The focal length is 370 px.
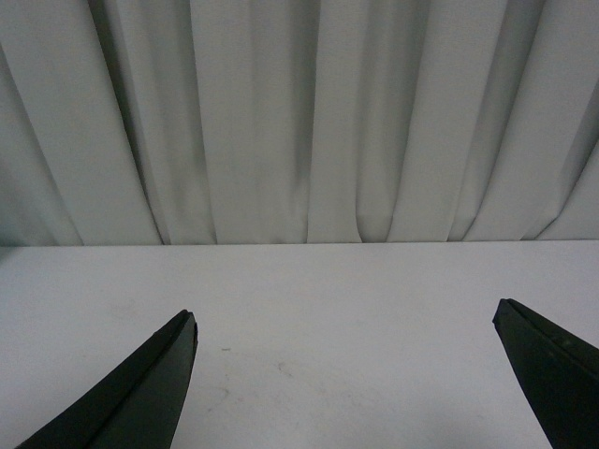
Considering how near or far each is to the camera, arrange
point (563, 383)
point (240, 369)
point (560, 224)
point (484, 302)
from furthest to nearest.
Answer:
point (560, 224) > point (484, 302) > point (240, 369) > point (563, 383)

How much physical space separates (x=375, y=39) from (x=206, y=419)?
1.475 feet

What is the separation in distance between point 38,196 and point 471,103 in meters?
0.623

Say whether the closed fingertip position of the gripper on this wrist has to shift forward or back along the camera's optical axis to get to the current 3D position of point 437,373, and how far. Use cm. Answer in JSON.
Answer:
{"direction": "forward", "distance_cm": 29.8}

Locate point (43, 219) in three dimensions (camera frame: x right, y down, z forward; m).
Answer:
(-0.406, -0.015, 0.584)

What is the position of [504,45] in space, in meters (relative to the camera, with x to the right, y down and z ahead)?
(0.243, -0.219, 0.440)

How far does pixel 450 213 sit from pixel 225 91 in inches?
14.63

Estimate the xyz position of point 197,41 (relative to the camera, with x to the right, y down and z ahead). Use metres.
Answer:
(-0.114, -0.210, 0.415)

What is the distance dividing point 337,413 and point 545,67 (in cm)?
45.3

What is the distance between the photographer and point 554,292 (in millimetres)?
512

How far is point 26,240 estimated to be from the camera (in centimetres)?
61.4

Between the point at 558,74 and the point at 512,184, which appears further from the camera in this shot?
the point at 512,184

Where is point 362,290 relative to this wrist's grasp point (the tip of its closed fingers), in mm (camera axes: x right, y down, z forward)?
(80, 63, 420)

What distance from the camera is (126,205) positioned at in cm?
56.0

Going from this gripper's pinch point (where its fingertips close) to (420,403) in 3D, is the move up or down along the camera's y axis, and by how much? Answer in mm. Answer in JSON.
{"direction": "down", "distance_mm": 151}

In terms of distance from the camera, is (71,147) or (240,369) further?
(71,147)

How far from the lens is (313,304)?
49.6cm

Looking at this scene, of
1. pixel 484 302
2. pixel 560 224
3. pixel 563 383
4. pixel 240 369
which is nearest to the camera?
pixel 563 383

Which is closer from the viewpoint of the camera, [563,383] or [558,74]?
[563,383]

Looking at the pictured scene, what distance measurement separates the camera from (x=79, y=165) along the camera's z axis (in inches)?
20.23

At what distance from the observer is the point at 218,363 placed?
0.413 m

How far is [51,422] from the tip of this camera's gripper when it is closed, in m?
0.063

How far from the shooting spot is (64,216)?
1.905 feet

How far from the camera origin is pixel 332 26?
0.405 metres

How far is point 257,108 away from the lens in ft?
1.534

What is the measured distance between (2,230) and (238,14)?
1.701ft

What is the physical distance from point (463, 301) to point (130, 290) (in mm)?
458
